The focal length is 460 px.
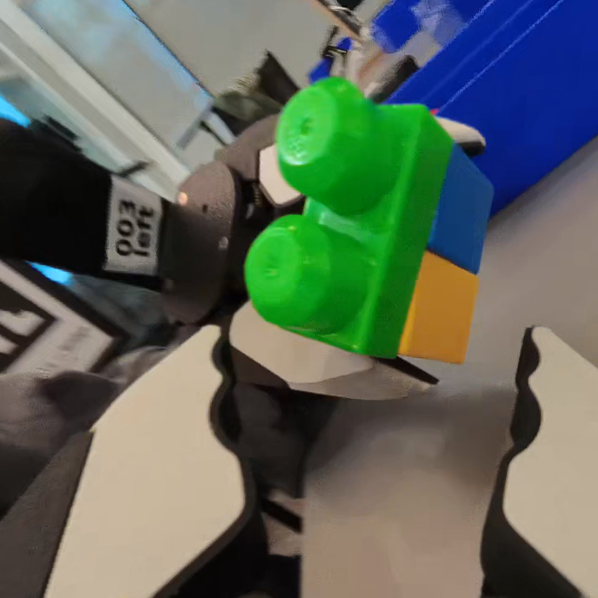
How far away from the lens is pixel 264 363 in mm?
181

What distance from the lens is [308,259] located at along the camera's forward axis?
0.11 m

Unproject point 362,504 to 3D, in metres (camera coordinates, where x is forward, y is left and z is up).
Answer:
(0.268, -0.040, -0.127)

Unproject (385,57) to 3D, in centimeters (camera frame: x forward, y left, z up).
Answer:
(166.9, -31.5, 79.9)

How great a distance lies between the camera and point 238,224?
0.21m

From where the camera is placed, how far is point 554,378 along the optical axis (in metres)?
0.09

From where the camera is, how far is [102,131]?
5012 millimetres

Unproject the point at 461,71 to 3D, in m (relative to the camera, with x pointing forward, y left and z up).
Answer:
(0.525, -0.185, 0.245)

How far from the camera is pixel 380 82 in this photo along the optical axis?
2.689 ft

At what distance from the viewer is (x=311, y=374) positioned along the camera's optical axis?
0.16m

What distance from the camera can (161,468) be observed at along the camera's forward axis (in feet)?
0.27

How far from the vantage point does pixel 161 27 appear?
491.7 centimetres
